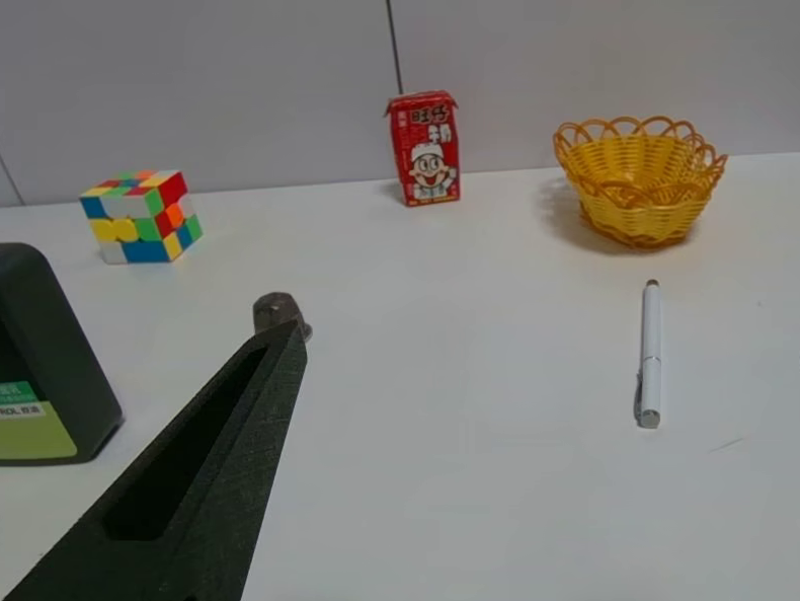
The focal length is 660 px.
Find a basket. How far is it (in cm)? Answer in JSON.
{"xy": [641, 165], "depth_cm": 55.5}
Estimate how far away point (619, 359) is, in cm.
35.6
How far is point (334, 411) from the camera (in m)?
0.34
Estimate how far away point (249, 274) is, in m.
0.49
